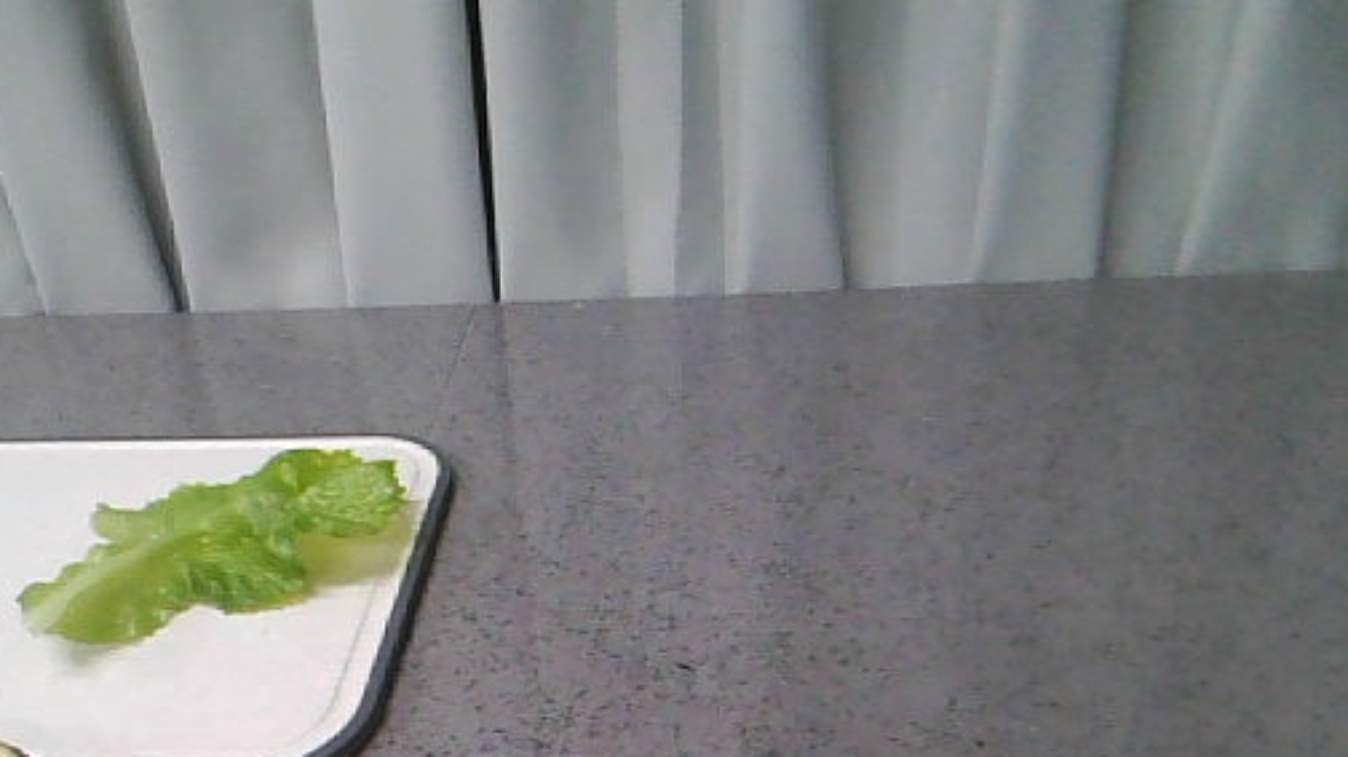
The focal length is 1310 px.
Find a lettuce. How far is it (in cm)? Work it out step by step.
Location: (215, 544)
Edge pixels: (20, 606), (402, 493)
Size in pixels = √((402 − 20)² + (606 − 493)²) = 398 px
Real size ≈ 15.1 cm
Depth = focal length × real size ÷ size in pixels = 1310 × 15.1 ÷ 398 = 49.7 cm
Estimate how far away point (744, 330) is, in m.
0.716
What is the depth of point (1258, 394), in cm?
60.6
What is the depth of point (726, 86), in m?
0.707
